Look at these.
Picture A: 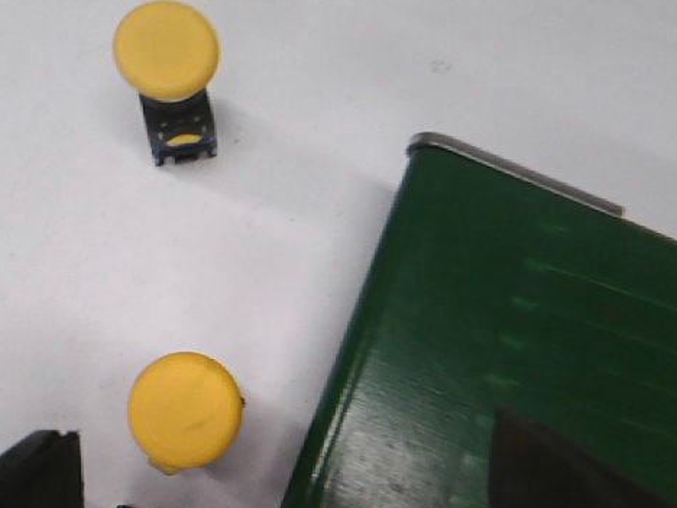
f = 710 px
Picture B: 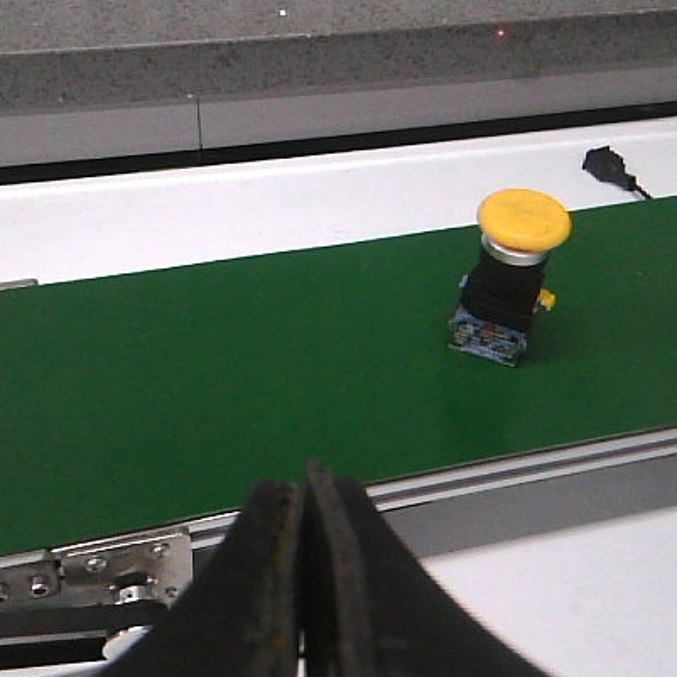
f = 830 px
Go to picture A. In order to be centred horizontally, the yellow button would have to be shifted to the right.
